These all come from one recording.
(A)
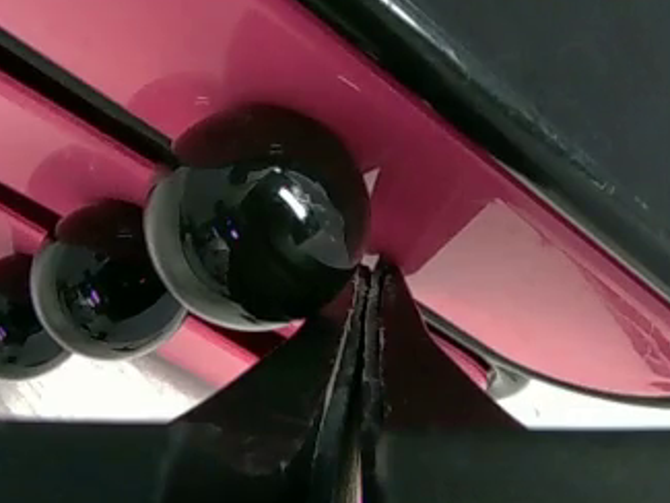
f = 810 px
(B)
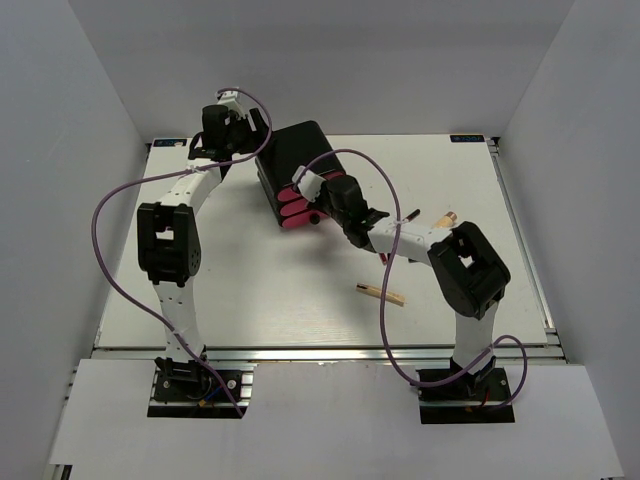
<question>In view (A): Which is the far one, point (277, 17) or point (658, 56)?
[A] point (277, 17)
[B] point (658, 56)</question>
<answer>[B]</answer>
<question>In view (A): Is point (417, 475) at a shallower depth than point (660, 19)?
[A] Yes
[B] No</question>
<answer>[A]</answer>
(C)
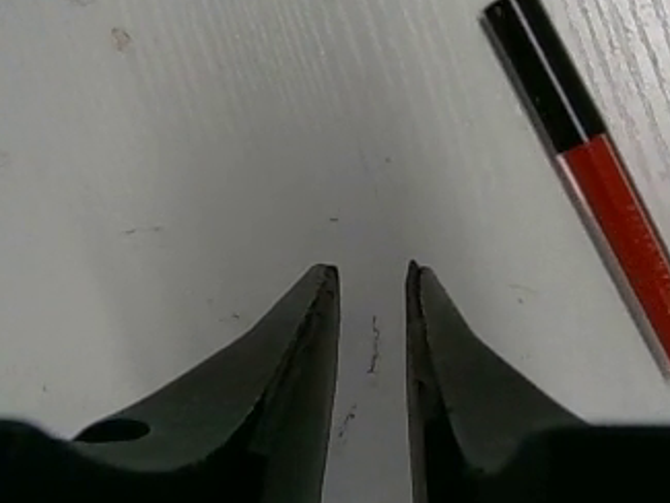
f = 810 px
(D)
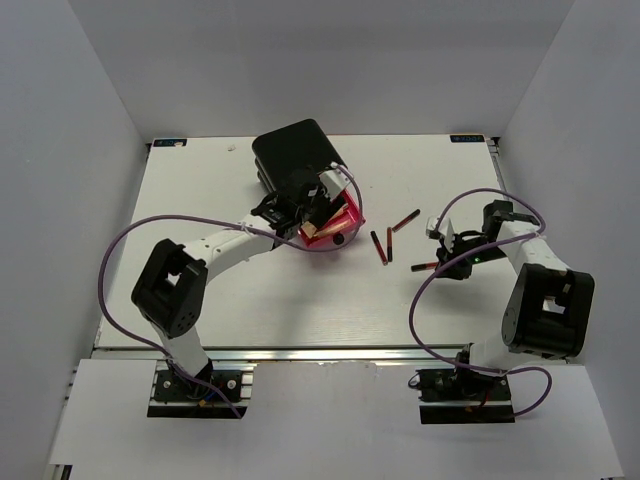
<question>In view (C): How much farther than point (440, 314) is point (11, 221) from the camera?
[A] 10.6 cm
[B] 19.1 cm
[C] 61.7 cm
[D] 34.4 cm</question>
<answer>[A]</answer>
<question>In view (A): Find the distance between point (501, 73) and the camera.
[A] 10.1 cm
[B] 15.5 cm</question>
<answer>[A]</answer>
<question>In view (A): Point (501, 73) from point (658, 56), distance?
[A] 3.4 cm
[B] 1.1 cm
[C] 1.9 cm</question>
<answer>[A]</answer>
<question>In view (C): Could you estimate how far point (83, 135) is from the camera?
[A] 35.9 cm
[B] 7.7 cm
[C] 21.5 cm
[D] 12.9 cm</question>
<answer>[C]</answer>
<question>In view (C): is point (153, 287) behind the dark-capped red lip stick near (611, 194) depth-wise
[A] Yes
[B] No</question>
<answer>[A]</answer>
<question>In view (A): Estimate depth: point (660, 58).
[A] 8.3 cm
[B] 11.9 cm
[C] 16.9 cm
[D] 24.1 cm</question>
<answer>[B]</answer>
